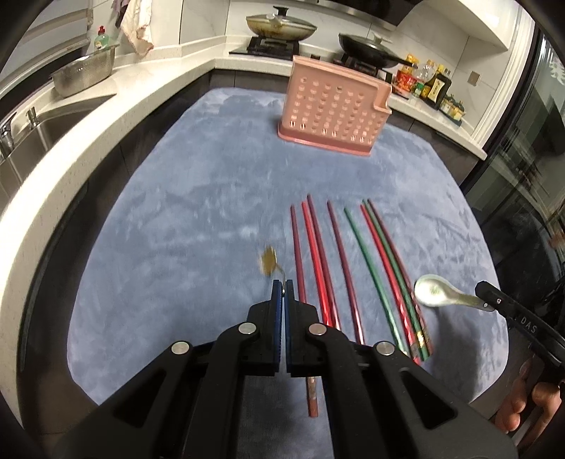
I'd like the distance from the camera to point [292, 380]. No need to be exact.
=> 160 millimeters
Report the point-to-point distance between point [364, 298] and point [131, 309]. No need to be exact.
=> 243 millimeters
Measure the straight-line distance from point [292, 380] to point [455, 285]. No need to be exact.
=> 274 millimeters
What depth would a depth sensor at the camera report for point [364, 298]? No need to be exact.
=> 219 millimeters
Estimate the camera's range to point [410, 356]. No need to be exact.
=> 181 millimeters
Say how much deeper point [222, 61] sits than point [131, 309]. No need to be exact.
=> 385 millimeters
